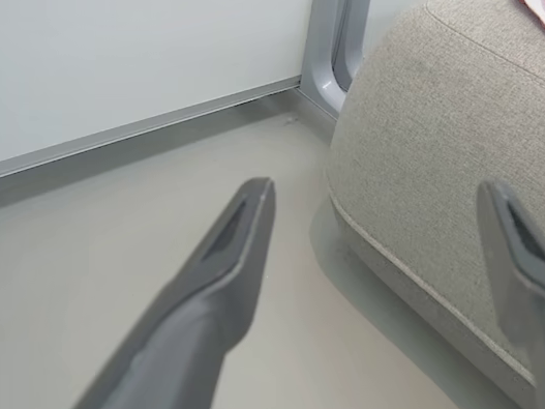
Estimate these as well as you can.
In terms of distance to the camera, which is greater: the spot at (505, 216) or the spot at (253, 395)? Answer: The spot at (253, 395)
Find the depth of the spot at (242, 304). Round it. Spell it out. Answer: Nine centimetres
What's the camera's distance to the spot at (428, 36)? Round it. Spell it out. Answer: Thirty-eight centimetres
I need the depth offset of the spot at (228, 401) relative to the spot at (398, 146), please. Round it. Spell it out. Answer: Seven centimetres
How far is the spot at (446, 228) from me, looking through this camera? Round it. Spell it out. Answer: Forty centimetres
What's the distance between the spot at (398, 146) and the spot at (228, 401)? Round it. Spell it out. Answer: Twenty-eight centimetres
